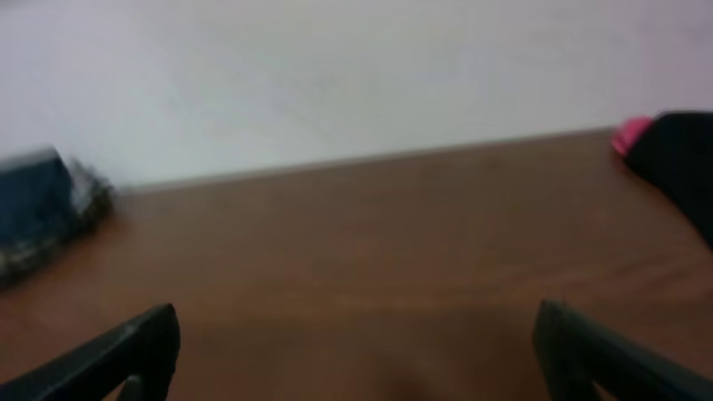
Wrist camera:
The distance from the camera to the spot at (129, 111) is 63.6 centimetres.
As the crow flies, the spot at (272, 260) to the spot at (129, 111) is 43.4 centimetres.
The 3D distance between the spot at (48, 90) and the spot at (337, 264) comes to 63.4 centimetres.
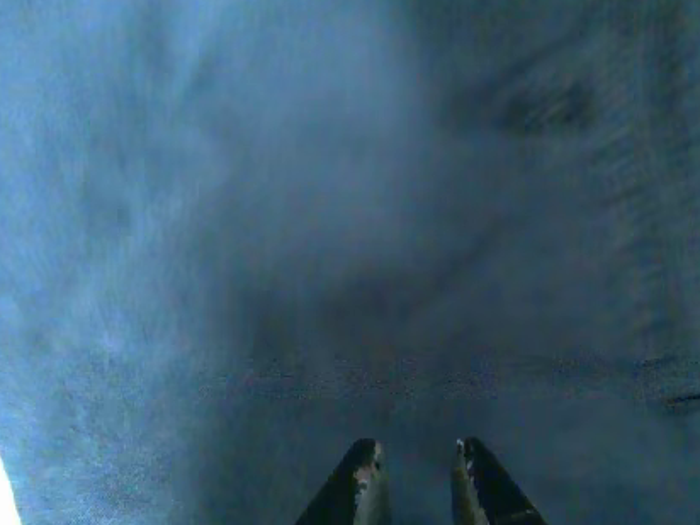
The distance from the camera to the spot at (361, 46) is 16.2 centimetres.
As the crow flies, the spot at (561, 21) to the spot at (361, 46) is 5.8 centimetres.
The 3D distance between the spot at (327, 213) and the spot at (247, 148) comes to 3.1 centimetres.
